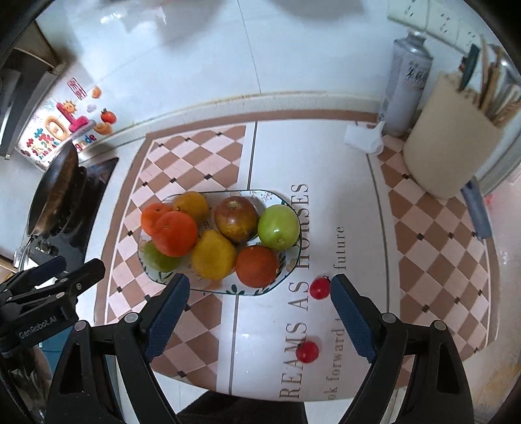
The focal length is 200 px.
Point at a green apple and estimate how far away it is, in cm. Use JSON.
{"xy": [279, 226], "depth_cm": 24.1}
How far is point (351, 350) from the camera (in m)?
0.219
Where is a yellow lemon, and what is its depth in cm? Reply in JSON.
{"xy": [213, 254], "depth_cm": 24.2}
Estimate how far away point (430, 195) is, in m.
0.278
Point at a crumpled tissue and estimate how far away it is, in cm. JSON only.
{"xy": [362, 137], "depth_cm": 33.7}
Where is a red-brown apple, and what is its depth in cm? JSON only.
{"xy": [236, 218], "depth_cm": 25.7}
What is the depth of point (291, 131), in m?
0.385
